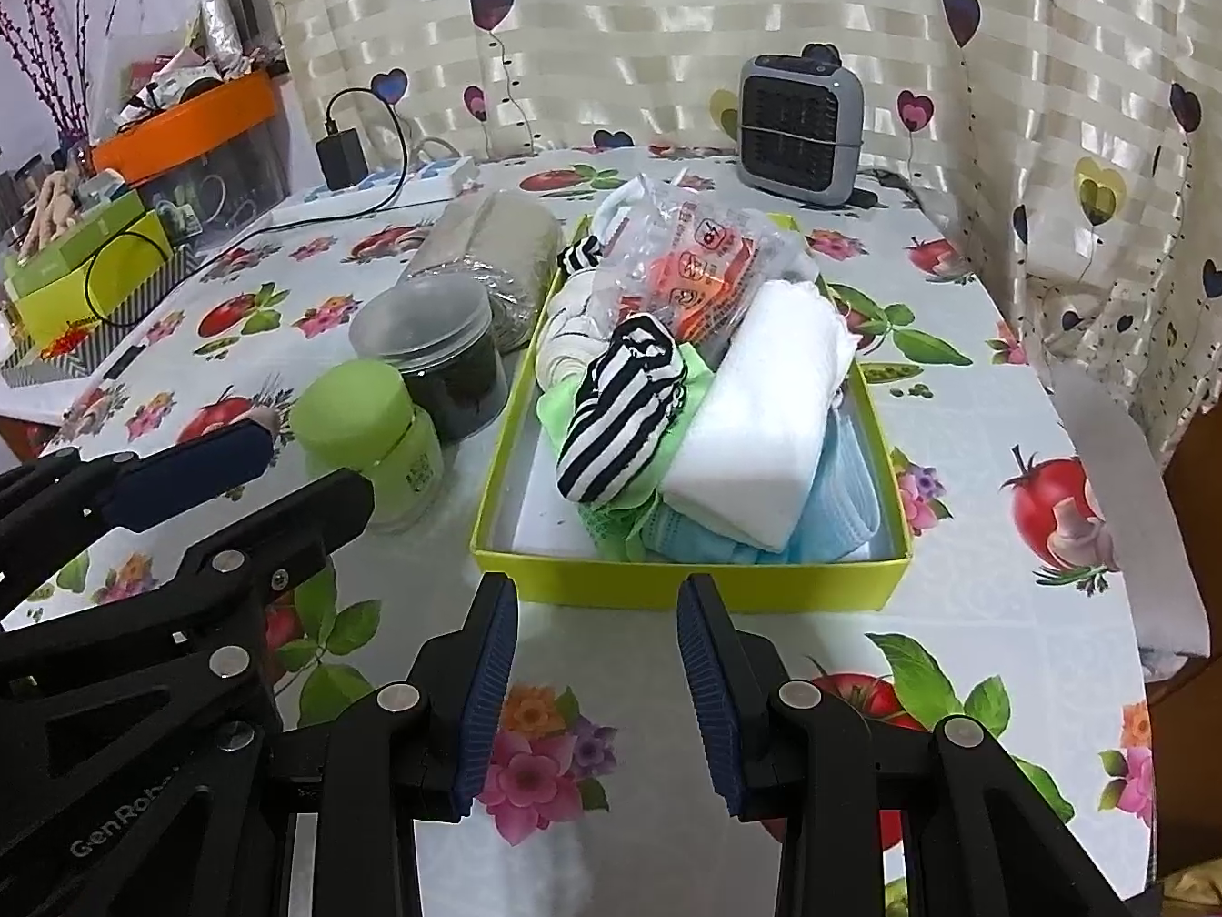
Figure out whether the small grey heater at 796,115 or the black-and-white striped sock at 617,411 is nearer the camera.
the black-and-white striped sock

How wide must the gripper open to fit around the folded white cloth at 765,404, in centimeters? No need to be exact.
5 cm

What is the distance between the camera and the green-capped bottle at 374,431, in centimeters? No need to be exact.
20 cm

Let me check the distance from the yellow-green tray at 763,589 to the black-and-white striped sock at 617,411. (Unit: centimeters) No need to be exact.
8 cm

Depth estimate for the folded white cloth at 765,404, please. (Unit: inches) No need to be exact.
7 in

